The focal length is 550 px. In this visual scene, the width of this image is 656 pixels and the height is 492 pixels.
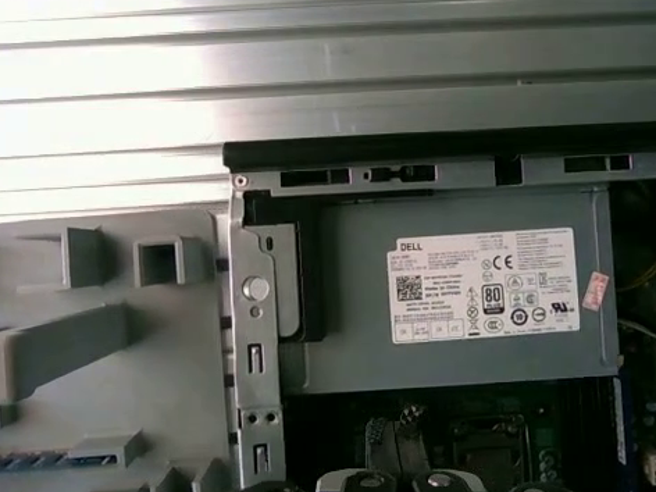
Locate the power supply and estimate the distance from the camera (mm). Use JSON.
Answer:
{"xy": [473, 346], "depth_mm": 222}

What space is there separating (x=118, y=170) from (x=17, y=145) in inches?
2.89

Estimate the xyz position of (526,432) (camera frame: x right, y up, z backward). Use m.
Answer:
(0.130, -0.123, -0.358)

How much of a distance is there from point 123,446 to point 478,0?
383 mm

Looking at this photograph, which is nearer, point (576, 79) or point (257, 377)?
point (257, 377)

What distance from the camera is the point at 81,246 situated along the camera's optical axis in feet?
1.173

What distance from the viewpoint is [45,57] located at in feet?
1.278

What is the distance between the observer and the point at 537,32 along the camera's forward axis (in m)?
0.376

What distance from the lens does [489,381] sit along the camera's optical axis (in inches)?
8.75

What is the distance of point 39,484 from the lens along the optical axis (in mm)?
382

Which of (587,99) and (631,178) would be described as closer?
(631,178)

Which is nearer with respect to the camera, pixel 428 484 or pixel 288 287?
pixel 428 484

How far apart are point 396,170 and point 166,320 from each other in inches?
9.02

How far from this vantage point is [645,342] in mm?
353

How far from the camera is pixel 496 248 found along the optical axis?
0.222m

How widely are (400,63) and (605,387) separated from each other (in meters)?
0.257

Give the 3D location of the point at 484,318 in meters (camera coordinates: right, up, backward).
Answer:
(0.064, -0.030, -0.222)

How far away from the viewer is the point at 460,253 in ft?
0.729
